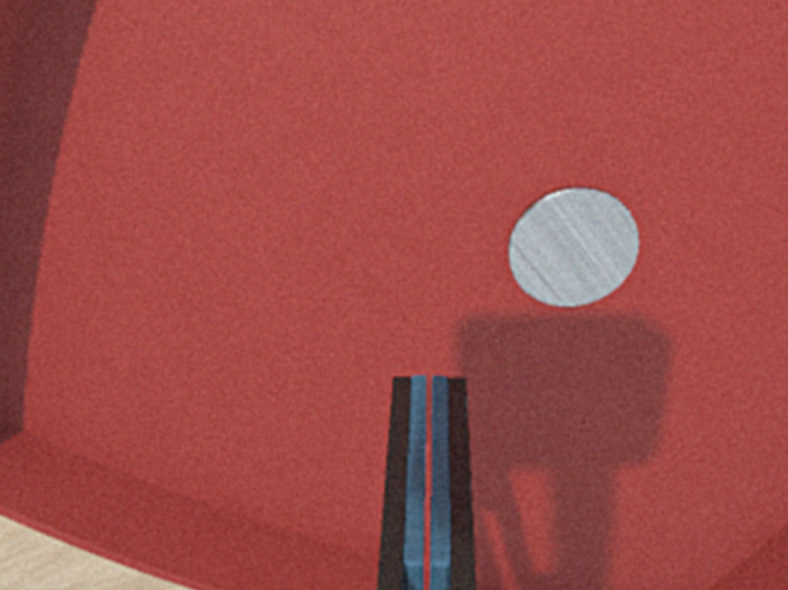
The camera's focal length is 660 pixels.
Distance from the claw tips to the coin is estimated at 4.1 centimeters.
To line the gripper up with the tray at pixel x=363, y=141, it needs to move 1.2 centimeters to the left.
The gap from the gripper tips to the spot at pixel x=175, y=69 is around 7.2 centimeters.
